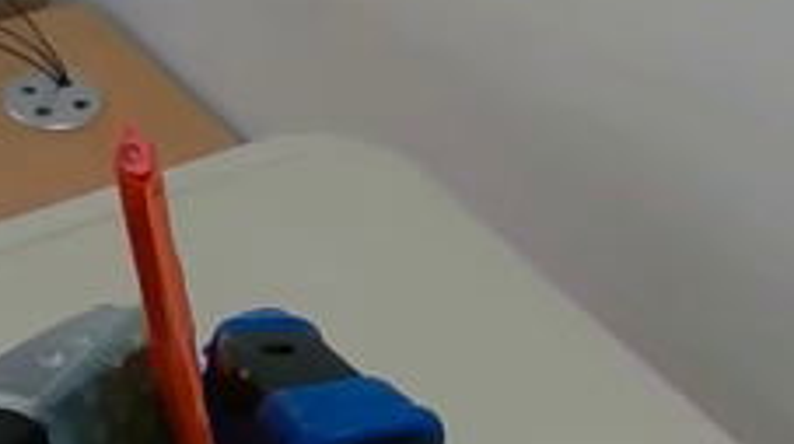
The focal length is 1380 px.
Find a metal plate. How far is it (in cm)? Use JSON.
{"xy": [40, 103], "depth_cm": 104.1}
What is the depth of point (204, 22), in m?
1.031
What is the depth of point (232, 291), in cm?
60.3
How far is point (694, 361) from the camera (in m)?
0.775
